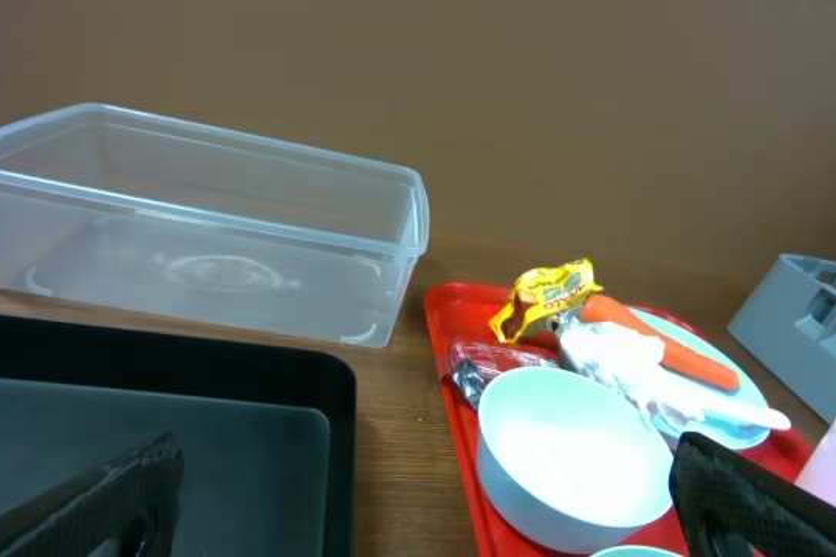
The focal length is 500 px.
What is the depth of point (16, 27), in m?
0.48
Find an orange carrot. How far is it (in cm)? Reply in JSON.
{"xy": [688, 362], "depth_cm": 45.5}
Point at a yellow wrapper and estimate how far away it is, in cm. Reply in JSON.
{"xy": [550, 291], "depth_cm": 39.6}
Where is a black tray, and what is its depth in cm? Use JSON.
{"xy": [58, 392], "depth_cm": 29.1}
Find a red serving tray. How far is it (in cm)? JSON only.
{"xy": [465, 304], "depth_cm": 48.8}
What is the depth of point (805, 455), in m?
0.40
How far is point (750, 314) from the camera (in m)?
0.56
